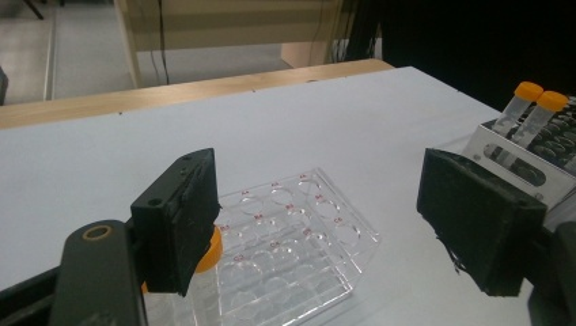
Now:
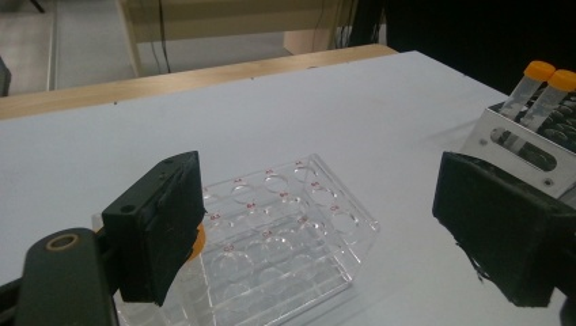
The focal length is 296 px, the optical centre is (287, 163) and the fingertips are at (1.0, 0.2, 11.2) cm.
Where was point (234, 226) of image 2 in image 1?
[242, 236]
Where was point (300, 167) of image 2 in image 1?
[304, 180]
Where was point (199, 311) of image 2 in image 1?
[210, 319]
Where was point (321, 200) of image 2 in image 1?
[324, 212]
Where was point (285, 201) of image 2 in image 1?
[291, 213]
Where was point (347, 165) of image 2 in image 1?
[346, 177]
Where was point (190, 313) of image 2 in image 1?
[202, 320]
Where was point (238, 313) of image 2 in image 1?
[244, 321]
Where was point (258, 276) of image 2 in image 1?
[265, 285]
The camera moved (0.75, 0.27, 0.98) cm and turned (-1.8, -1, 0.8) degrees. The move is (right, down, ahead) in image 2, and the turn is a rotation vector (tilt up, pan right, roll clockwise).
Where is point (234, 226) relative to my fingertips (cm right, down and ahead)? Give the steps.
In image 1: (242, 236)
Lens distortion: small
With the camera's turn undone = (242, 236) rotated by (1.8, 1, -0.8) degrees = (249, 227)
Disparity in x = 249 - 234 = 15 px
Pixels from centre = 249 - 287 = -38 px
Depth = (focal length * move right - pixels from centre * move ahead) / disparity = (296 * 0.75 - (-38) * 0.98) / 15 = (222 - (-37.24)) / 15 = 259.24 / 15 = 17.3 cm
Right of the camera = (x - centre x) * depth / focal length = (234 - 287) * 17.3 / 296 = -3.1 cm
Down from the camera = (y - centre y) * depth / focal length = (226 - 163) * 17.3 / 296 = 3.7 cm
Offset = (right, down, depth) - fingertips = (-3.1, 3.7, 17.3) - (1.0, 0.2, 11.2) = (-4.1, 3.5, 6.1) cm
Between the fingers? no
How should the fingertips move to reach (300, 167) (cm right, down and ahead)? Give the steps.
In image 1: (304, 180)
Lens distortion: small
With the camera's turn undone = (304, 180) rotated by (1.8, 1, -0.8) degrees = (309, 170)
Disparity in x = 309 - 300 = 9 px, too small to triangulate
Depth ~ 22.2 cm
Right of the camera = (x - centre x) * depth / focal length = (300 - 287) * 22.2 / 296 = 1.0 cm
Down from the camera = (y - centre y) * depth / focal length = (167 - 163) * 22.2 / 296 = 0.3 cm
Offset = (right, down, depth) - fingertips = (1.0, 0.3, 22.2) - (1.0, 0.2, 11.2) = (0.0, 0.1, 11.0) cm
Between the fingers? no
